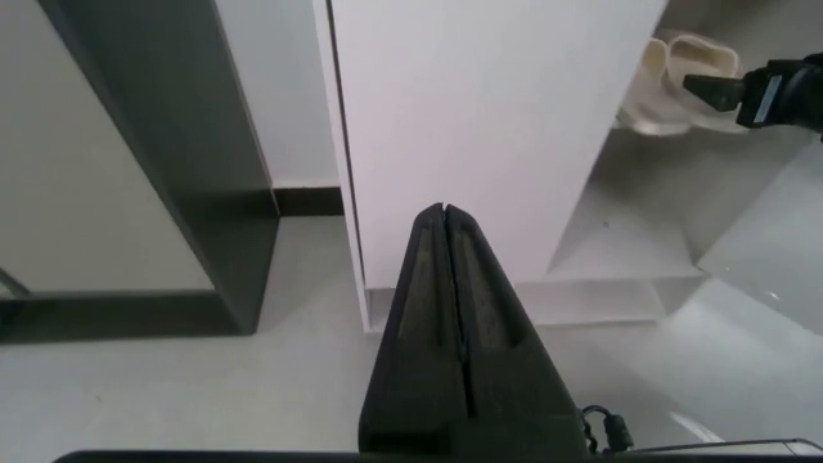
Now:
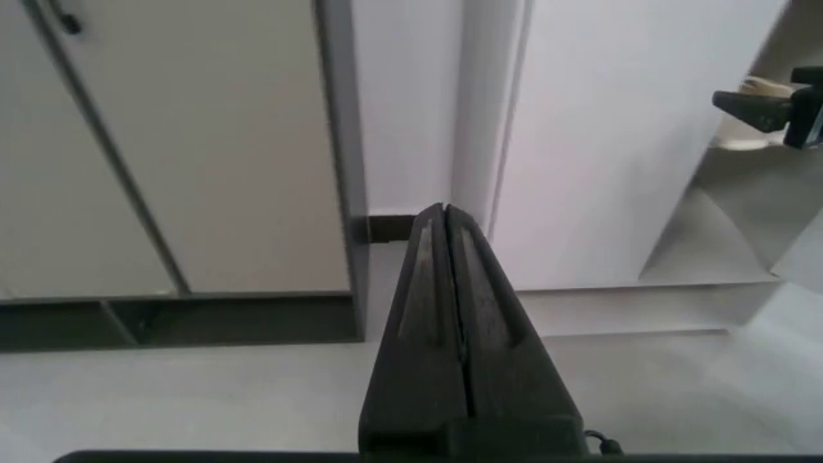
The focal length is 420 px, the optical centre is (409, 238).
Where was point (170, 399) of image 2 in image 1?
[28, 402]
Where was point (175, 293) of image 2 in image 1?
[10, 294]
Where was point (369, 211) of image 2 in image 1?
[272, 184]
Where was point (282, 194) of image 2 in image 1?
[87, 190]
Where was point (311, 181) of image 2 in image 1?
[117, 175]
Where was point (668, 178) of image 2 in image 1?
[563, 167]
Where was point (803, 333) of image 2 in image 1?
[735, 323]
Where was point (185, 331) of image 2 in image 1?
[52, 324]
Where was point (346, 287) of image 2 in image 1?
[208, 284]
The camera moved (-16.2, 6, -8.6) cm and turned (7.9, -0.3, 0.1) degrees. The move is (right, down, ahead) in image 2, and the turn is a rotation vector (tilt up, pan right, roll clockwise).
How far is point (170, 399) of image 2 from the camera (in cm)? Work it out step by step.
In image 1: (28, 402)
Lens distortion: small
Corrected for the turn = (28, 402) rotated by (-7.9, 0.3, -0.1) degrees = (7, 473)
Parallax in x = 7 - 170 = -163 px
Pixels from centre = 7 - 409 = -402 px
Depth = (focal length * move right - pixels from centre * move ahead) / parallax = (420 * (-16.2) - (-402) * (-8.6)) / (-163) = (-6804 - 3457.2) / (-163) = -10261.2 / (-163) = 63.0 cm
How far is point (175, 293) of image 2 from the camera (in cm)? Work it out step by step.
In image 1: (10, 294)
Lens distortion: small
Corrected for the turn = (10, 294) rotated by (-7.9, 0.3, -0.1) degrees = (3, 355)
Parallax in x = 3 - 175 = -172 px
Pixels from centre = 3 - 409 = -406 px
Depth = (focal length * move right - pixels from centre * move ahead) / parallax = (420 * (-16.2) - (-406) * (-8.6)) / (-172) = (-6804 - 3491.6) / (-172) = -10295.6 / (-172) = 59.9 cm
